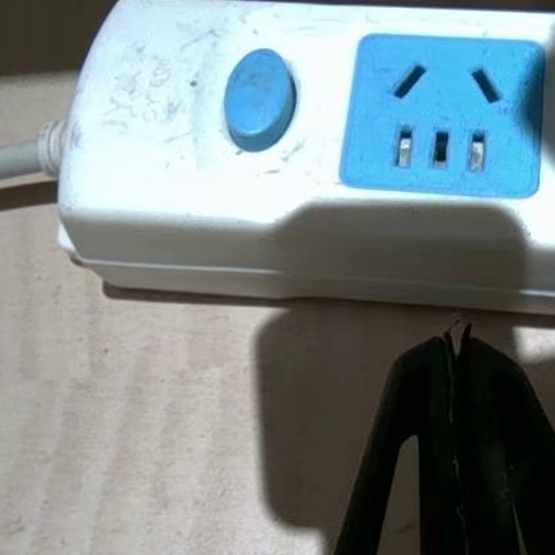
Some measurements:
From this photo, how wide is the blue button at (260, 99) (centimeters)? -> ~1.3 cm
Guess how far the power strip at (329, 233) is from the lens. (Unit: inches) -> ~5.6 in
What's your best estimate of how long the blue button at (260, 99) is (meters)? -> ~0.018 m
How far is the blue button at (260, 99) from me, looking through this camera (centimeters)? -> ~14.0 cm
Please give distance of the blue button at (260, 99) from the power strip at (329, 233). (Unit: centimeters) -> ~2.5 cm
